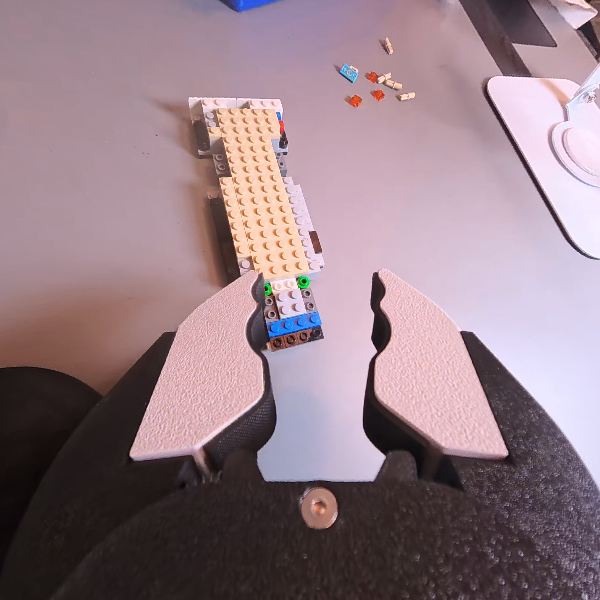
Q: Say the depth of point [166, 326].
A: ~18.1 centimetres
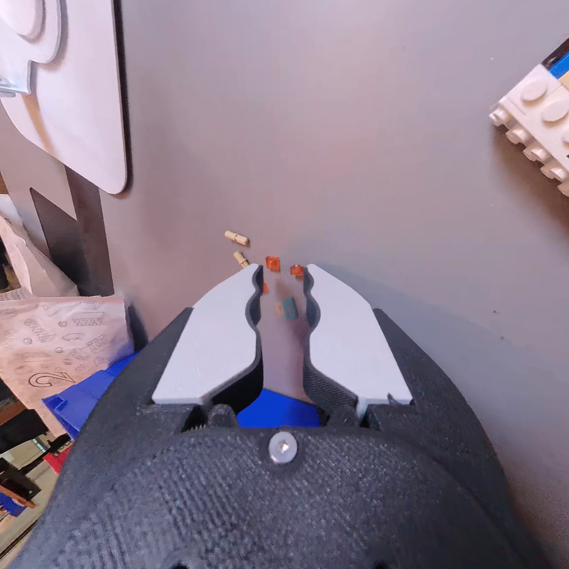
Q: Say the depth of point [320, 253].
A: ~13.8 centimetres
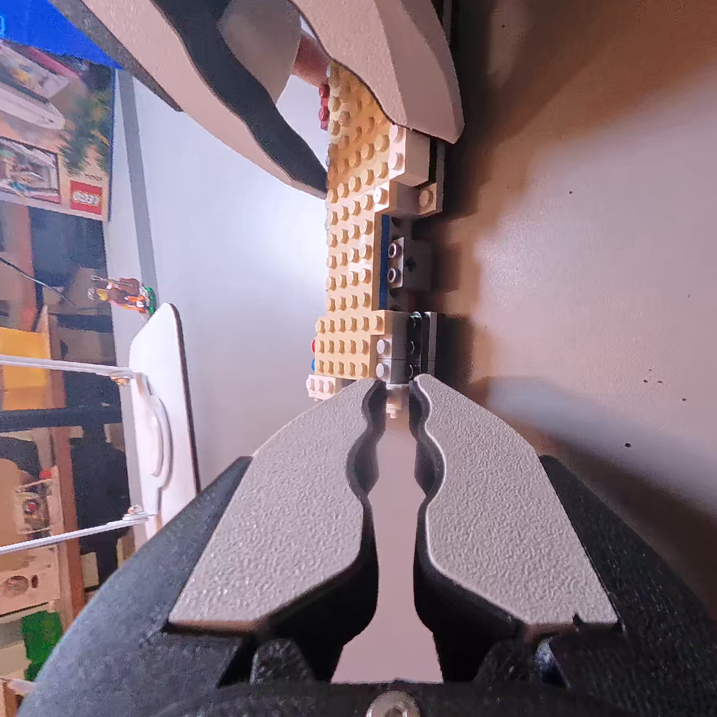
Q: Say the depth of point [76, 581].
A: ~134.3 centimetres
